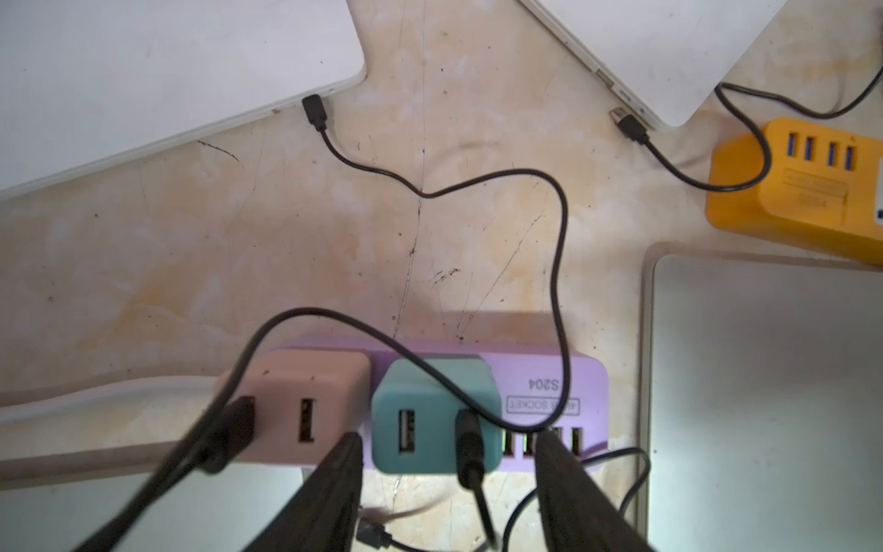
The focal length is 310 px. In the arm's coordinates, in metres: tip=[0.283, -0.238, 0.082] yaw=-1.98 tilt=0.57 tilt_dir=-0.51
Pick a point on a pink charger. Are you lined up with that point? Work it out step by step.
Pink charger: pixel (305, 378)
Spot straight below the gripper: (445, 448)
Gap right in the image ≈ -0.042 m
Gap up in the image ≈ 0.021 m
Image right, in the arm's axes = (cos(yaw), sin(yaw)) = (cos(-1.98), sin(-1.98)) = (-0.398, -0.917)
Image up, in the arm's axes = (-sin(yaw), cos(yaw)) = (0.917, -0.398)
Move = gap right × image right + gap up × image up = -0.042 × (-0.398, -0.917) + 0.021 × (0.917, -0.398) = (0.036, 0.030) m
New position = tip + move = (0.283, -0.238) + (0.036, 0.030) = (0.319, -0.208) m
Distance to move = √(0.036² + 0.030²) = 0.047 m
Lined up (within 0.02 m)? 0.047 ≥ 0.02, so no
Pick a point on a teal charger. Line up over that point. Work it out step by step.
Teal charger: pixel (391, 391)
Spot straight below the gripper: (445, 448)
Gap right in the image ≈ -0.016 m
Gap up in the image ≈ 0.017 m
Image right, in the arm's axes = (cos(yaw), sin(yaw)) = (cos(-1.98), sin(-1.98)) = (-0.398, -0.917)
Image up, in the arm's axes = (-sin(yaw), cos(yaw)) = (0.917, -0.398)
Move = gap right × image right + gap up × image up = -0.016 × (-0.398, -0.917) + 0.017 × (0.917, -0.398) = (0.022, 0.008) m
New position = tip + move = (0.283, -0.238) + (0.022, 0.008) = (0.305, -0.230) m
Distance to move = √(0.022² + 0.008²) = 0.023 m
Lined up already (within 0.02 m)? 0.023 ≥ 0.02, so no
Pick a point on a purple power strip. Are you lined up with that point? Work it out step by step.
Purple power strip: pixel (550, 378)
Spot straight below the gripper: (445, 448)
Gap right in the image ≈ 0.051 m
Gap up in the image ≈ 0.010 m
Image right, in the arm's axes = (cos(yaw), sin(yaw)) = (cos(-1.98), sin(-1.98)) = (-0.398, -0.917)
Image up, in the arm's axes = (-sin(yaw), cos(yaw)) = (0.917, -0.398)
Move = gap right × image right + gap up × image up = 0.051 × (-0.398, -0.917) + 0.010 × (0.917, -0.398) = (-0.011, -0.051) m
New position = tip + move = (0.283, -0.238) + (-0.011, -0.051) = (0.272, -0.289) m
Distance to move = √((-0.011)² + (-0.051)²) = 0.052 m
Lined up (within 0.02 m)? 0.052 ≥ 0.02, so no
